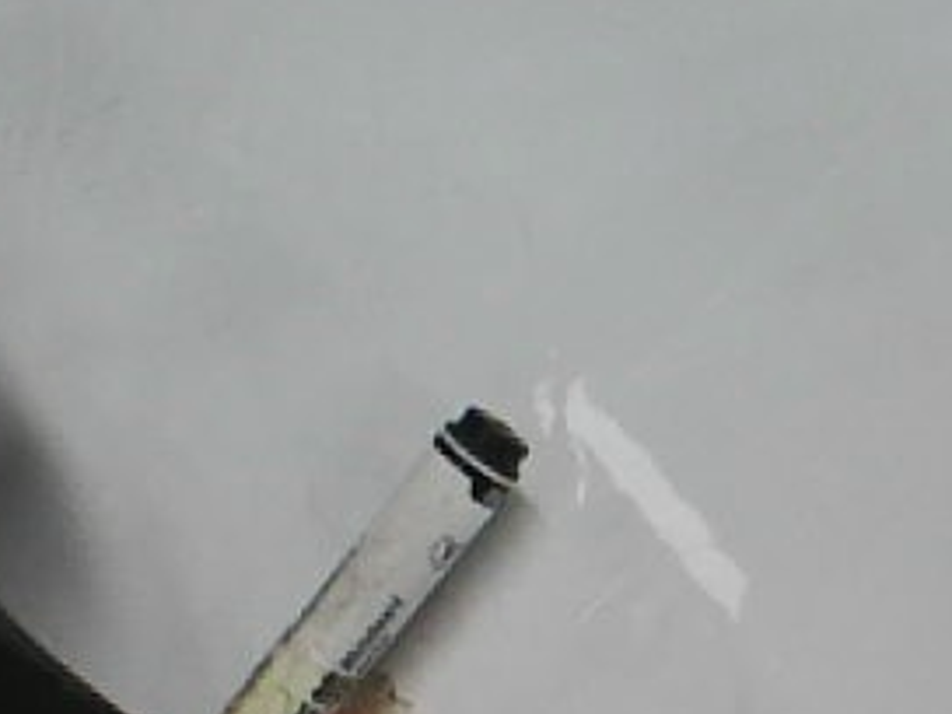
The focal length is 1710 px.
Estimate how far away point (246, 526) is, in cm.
34.1
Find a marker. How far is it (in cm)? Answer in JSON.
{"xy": [453, 491], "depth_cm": 28.1}
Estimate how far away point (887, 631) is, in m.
0.265
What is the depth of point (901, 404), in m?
0.274
